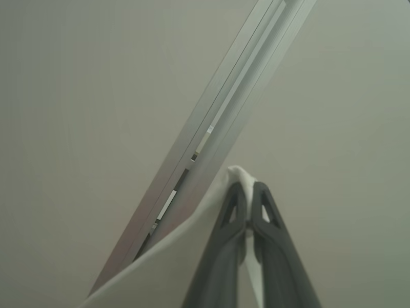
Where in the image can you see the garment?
[145, 290]

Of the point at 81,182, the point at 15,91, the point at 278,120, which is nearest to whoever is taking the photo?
the point at 15,91

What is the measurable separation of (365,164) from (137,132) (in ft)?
1.329

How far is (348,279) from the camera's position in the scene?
0.484 m

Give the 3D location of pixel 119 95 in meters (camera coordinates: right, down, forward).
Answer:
(-0.091, -0.063, 0.299)

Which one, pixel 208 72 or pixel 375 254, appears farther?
pixel 375 254

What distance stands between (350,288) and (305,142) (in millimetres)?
370

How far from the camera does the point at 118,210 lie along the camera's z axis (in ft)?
1.068

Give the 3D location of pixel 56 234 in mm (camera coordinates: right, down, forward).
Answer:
(-164, 90, 304)

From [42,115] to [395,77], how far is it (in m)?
0.553

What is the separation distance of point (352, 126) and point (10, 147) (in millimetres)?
471

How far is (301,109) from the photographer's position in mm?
380

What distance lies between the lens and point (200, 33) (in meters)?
0.310

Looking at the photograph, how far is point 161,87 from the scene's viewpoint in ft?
1.019

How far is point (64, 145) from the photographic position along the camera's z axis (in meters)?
0.292

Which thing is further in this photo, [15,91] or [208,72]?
[208,72]

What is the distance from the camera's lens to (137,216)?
33.7 cm

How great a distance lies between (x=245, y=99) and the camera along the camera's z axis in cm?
35.1
